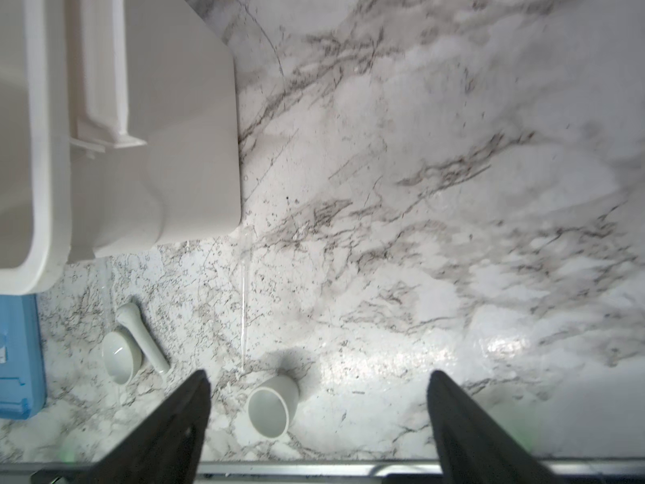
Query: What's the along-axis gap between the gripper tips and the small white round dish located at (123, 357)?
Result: 18.5 cm.
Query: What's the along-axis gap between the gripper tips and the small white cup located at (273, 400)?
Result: 9.9 cm.
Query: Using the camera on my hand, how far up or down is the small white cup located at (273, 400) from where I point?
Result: Down: 15.9 cm.
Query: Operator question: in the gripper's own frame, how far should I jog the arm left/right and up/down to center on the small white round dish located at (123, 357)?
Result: Left: 25.1 cm; down: 20.5 cm.
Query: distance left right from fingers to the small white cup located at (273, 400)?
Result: Left: 4.1 cm.
